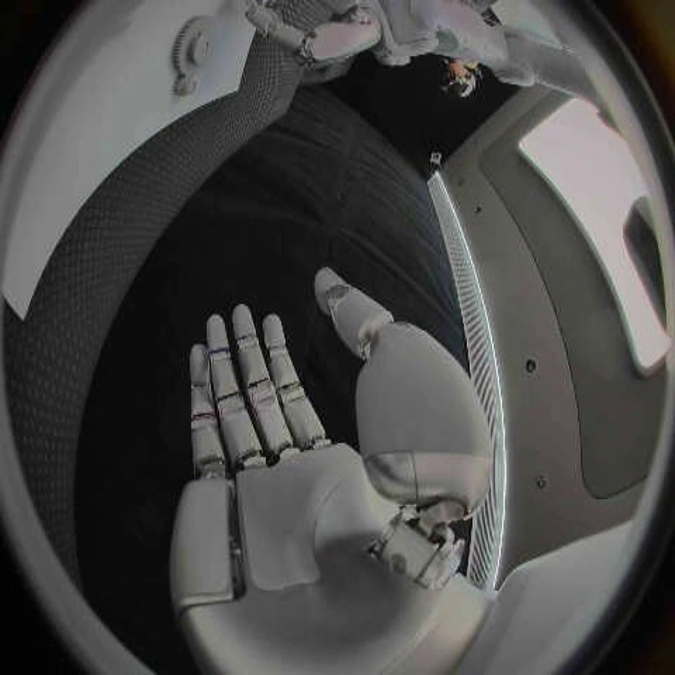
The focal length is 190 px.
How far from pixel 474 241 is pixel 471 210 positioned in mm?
369

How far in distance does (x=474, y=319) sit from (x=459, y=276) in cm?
47.3

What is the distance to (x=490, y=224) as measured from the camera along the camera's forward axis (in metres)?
1.358

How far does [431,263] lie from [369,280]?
35.60 inches

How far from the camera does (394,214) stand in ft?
4.348

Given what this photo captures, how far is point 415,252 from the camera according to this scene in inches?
53.80

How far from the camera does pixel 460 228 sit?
1760 mm

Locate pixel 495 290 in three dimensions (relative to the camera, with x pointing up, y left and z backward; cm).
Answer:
(31.2, -140.3, -124.5)

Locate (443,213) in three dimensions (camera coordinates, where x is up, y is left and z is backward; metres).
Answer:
(1.298, -1.469, -2.039)

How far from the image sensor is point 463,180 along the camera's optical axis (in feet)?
5.819

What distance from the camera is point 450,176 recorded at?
6.635ft

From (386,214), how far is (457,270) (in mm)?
1045

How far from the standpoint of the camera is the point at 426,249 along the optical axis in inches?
59.67

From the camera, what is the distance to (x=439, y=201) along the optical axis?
213.4cm

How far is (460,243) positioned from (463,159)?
117.4 centimetres

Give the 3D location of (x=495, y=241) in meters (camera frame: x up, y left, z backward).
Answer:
(0.707, -1.524, -1.285)

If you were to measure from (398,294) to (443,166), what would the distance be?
257.1 cm

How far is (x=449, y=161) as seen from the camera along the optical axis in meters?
2.056
